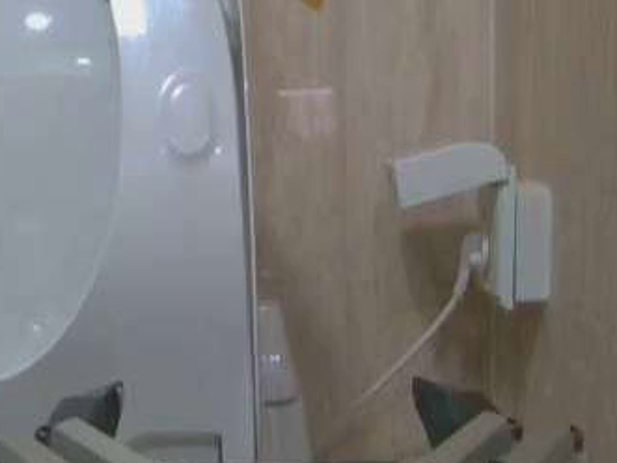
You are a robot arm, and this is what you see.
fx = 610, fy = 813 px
The distance from the camera to the surface at (x=541, y=195) is 65.0 centimetres.
Relative to the camera, the surface at (x=578, y=312) sits at a depth of 59.9 centimetres.
Of the surface at (x=597, y=415) and the surface at (x=478, y=335), the shallower in depth is the surface at (x=597, y=415).
From where the picture was taken, the surface at (x=353, y=4) is about 76.5 centimetres away.
